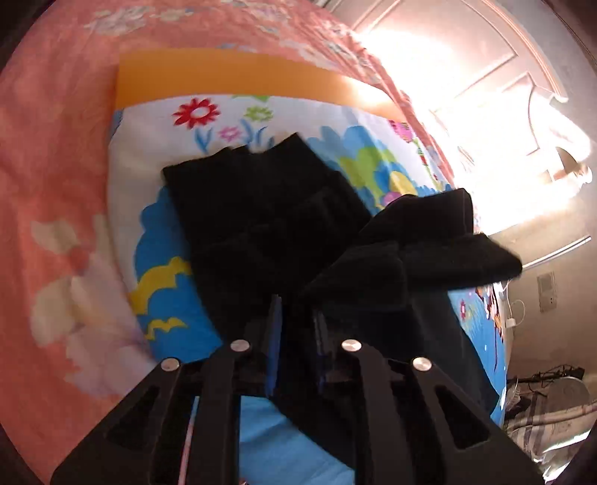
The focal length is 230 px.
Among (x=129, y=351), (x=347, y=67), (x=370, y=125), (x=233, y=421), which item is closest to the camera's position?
(x=233, y=421)

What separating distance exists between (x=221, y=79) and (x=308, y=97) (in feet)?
0.418

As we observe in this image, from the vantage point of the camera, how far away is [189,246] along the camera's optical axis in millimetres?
138

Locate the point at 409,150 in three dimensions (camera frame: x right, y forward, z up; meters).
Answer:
(0.230, 0.407, 0.198)

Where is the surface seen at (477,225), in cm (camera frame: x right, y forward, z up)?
(47.8, 47.8, 5.7)

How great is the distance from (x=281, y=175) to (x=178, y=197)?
8.7 centimetres

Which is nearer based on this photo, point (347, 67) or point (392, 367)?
point (392, 367)

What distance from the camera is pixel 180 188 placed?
0.142m

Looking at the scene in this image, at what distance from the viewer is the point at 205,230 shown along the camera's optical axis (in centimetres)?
14.1

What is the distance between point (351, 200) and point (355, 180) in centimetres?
7.4

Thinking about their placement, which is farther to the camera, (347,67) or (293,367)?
(347,67)

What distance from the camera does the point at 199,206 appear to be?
0.142 meters

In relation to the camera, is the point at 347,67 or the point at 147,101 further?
the point at 347,67

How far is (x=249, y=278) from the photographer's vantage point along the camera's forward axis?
0.142 meters

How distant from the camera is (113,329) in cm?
11.1

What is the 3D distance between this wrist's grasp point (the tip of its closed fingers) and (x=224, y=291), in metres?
0.046

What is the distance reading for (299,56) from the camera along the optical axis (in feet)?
1.163

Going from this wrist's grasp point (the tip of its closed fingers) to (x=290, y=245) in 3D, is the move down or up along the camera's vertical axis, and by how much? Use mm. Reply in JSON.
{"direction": "up", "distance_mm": 36}

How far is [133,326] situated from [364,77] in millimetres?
723

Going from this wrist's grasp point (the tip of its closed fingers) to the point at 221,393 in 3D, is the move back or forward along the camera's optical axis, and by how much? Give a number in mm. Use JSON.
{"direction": "back", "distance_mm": 79}

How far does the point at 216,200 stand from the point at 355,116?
0.905 ft

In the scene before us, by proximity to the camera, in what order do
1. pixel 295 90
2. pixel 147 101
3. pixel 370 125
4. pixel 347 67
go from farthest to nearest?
pixel 347 67 → pixel 370 125 → pixel 295 90 → pixel 147 101

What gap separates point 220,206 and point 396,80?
2.678 feet

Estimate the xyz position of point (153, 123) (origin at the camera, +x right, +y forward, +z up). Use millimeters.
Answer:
(-134, 159, 114)

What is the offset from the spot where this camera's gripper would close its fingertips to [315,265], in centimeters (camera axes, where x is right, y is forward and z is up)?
(1.3, 3.9, 2.1)

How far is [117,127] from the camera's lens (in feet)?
0.469

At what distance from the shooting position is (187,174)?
145 millimetres
